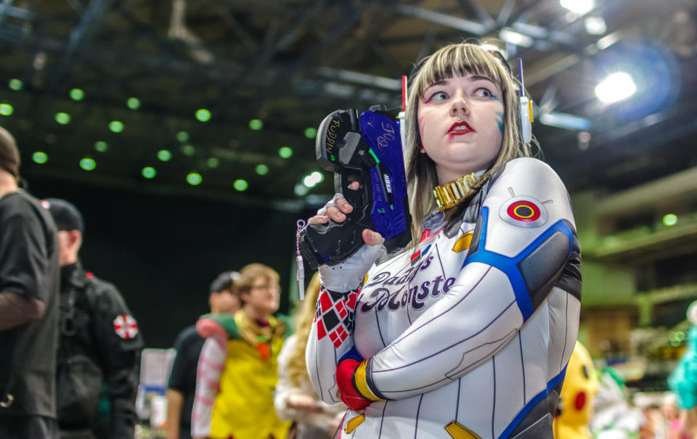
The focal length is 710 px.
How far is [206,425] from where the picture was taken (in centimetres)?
417

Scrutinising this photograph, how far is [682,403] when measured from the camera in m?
3.54

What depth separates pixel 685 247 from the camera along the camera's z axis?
16859 millimetres

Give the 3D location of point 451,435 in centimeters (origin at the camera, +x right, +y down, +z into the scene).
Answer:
(17, 36, 118)

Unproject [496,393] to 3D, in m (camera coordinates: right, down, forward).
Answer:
(0.25, 0.29, 1.18)

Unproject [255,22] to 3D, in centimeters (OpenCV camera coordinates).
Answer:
(-128, -273, 973)

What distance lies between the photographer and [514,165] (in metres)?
1.31

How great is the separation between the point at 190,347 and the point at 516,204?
12.7 ft

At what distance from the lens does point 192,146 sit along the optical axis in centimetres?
1235

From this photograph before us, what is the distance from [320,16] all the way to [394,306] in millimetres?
7949

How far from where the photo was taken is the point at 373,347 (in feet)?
4.49

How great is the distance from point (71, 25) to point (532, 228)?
8.64 metres

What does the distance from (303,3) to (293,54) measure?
1632mm

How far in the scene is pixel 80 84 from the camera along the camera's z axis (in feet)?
35.3

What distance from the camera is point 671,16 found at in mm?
8797

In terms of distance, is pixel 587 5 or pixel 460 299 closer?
pixel 460 299

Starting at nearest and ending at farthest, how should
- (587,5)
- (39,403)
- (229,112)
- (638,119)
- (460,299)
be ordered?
(460,299), (39,403), (587,5), (638,119), (229,112)

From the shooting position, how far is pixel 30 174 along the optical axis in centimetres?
1282

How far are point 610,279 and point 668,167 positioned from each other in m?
3.95

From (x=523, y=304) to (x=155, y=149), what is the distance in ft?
39.4

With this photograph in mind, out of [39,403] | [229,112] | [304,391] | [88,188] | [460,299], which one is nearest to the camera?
[460,299]

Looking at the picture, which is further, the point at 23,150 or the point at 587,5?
the point at 23,150

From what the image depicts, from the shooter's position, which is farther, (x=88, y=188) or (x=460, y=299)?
(x=88, y=188)
